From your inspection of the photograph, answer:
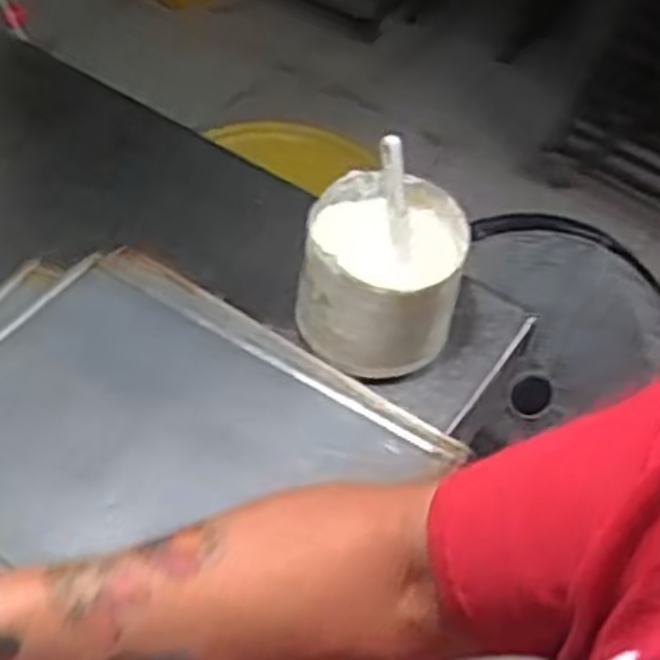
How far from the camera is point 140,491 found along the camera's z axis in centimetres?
82.7

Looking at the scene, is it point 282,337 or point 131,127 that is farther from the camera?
point 131,127

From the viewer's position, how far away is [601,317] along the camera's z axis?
151.5cm

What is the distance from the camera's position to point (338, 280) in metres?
0.865

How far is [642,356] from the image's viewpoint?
1.568 meters

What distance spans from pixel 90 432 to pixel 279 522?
0.463m

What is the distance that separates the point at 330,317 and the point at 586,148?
1.774 meters

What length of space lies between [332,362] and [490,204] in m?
1.694

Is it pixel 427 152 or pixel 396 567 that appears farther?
pixel 427 152

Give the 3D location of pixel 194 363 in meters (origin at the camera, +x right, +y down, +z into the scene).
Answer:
(-0.132, 0.033, 0.908)

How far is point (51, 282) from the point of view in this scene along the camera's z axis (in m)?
0.976

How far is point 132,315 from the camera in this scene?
3.039 ft

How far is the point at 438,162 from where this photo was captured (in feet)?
7.890

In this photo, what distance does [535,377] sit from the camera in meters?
1.518

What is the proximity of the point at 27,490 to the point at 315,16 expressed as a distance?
2233 mm

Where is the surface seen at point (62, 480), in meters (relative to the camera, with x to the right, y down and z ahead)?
(-0.239, 0.135, 0.823)

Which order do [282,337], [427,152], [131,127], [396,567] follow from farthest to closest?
[427,152]
[131,127]
[282,337]
[396,567]

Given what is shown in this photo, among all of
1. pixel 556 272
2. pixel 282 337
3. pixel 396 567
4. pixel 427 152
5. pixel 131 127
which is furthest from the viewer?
pixel 427 152

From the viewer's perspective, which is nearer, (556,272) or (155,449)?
(155,449)

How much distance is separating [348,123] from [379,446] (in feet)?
5.949

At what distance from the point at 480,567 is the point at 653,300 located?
47.27 inches

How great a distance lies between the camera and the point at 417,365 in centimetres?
94.0

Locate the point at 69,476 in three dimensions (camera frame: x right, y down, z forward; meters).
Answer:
(-0.234, 0.131, 0.827)
